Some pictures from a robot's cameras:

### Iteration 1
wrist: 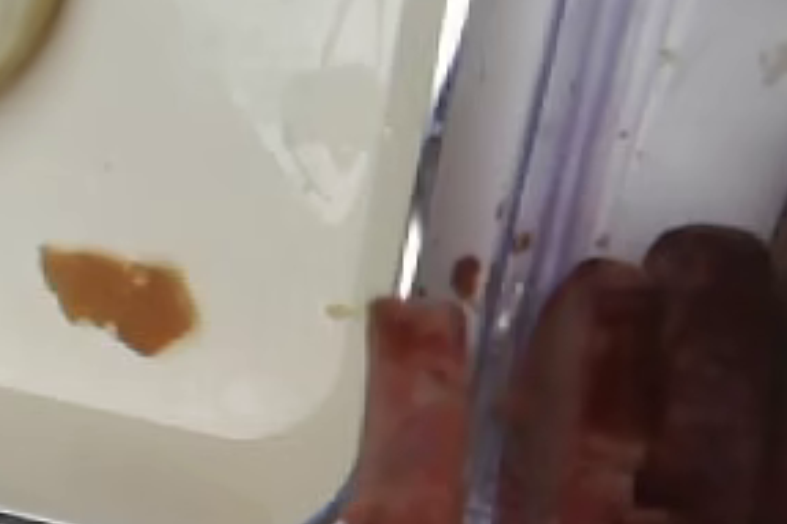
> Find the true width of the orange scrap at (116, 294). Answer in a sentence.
The width across the orange scrap at (116, 294) works out to 1.2cm.

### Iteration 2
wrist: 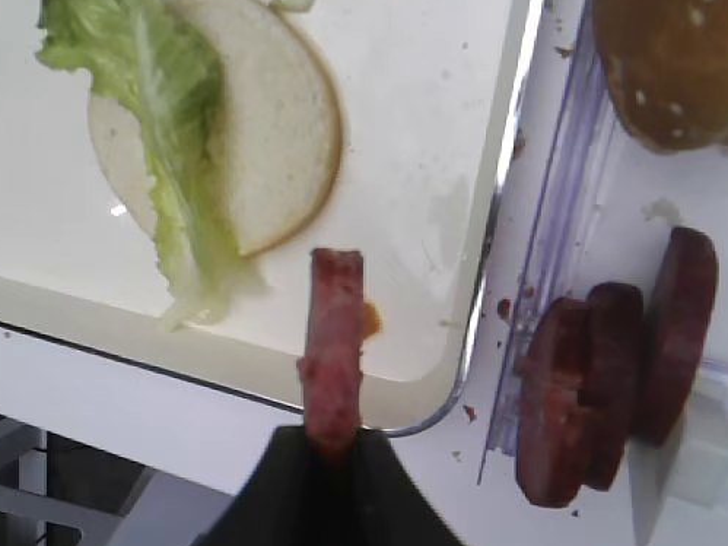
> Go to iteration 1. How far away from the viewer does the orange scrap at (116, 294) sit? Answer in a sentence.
The camera sees the orange scrap at (116, 294) at a depth of 21.2cm.
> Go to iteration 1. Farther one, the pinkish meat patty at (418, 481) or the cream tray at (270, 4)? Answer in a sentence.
Of the pair the pinkish meat patty at (418, 481) and the cream tray at (270, 4), the one farther out is the cream tray.
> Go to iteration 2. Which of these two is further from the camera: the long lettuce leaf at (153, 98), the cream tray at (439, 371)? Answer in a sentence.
Of the long lettuce leaf at (153, 98) and the cream tray at (439, 371), the one with the larger depth is the cream tray.
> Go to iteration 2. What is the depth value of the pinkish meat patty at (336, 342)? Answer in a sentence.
The distance from the camera to the pinkish meat patty at (336, 342) is 11.7cm.
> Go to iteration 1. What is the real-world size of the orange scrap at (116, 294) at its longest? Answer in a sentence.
The object referred to as the orange scrap at (116, 294) is roughly 2.5cm long.
